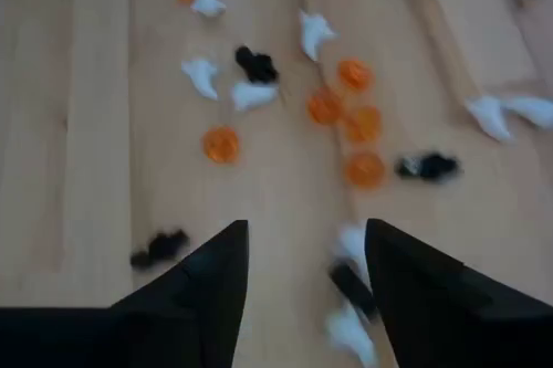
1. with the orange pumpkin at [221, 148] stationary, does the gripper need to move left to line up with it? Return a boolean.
true
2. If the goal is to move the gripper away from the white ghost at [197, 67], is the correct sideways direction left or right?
right
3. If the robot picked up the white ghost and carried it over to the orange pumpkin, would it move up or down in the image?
down
